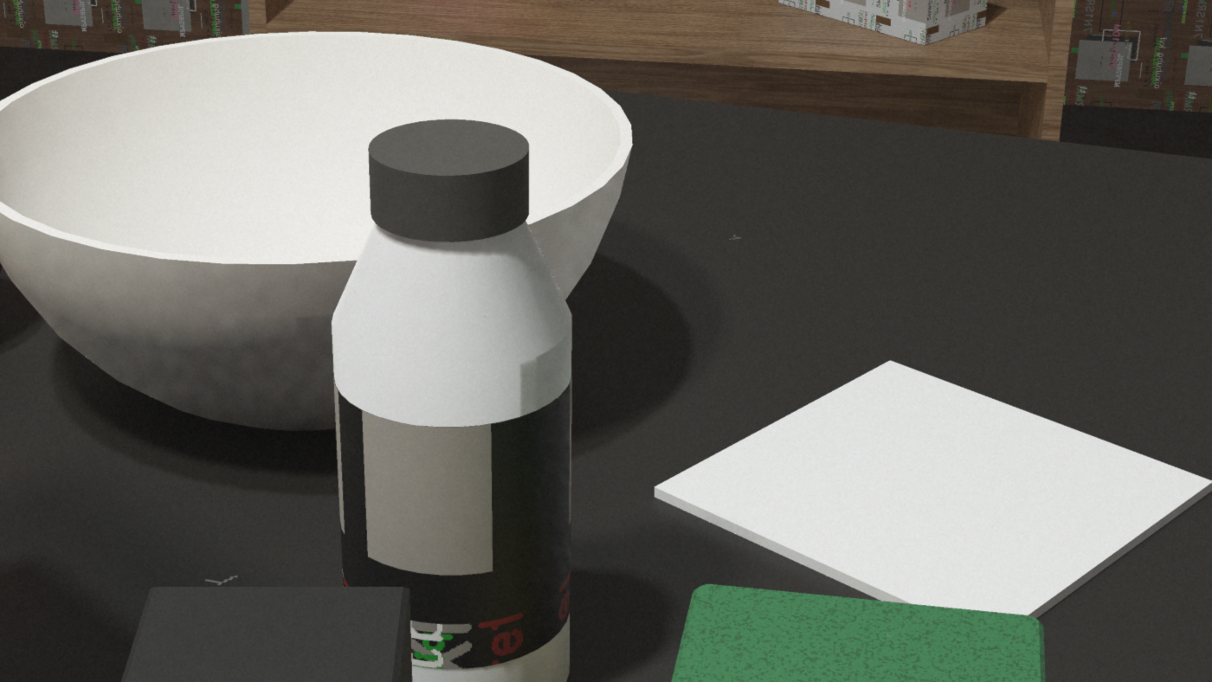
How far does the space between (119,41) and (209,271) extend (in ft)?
11.379

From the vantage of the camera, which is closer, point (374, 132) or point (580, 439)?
point (580, 439)

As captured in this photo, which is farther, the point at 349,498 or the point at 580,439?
the point at 580,439

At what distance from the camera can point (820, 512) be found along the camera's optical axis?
510 mm

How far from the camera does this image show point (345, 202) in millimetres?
628

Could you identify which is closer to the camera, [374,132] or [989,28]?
[374,132]

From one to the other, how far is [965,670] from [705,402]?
0.177m

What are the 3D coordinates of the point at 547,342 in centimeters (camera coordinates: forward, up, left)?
(40.9, 0.0, 1.1)

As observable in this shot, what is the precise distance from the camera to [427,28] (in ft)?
5.260

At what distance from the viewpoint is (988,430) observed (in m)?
0.548

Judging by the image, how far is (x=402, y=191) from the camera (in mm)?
396

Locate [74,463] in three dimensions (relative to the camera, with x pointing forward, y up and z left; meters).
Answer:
(0.532, -0.030, 0.130)

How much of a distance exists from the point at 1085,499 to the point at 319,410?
183 mm

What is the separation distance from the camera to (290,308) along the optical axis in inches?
19.10

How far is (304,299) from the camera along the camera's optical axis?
48.4 centimetres

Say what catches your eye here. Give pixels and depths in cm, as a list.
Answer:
- bowl [261, 190]: 62.6 cm

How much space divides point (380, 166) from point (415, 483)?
6.0cm

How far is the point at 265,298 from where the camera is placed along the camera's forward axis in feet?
1.586
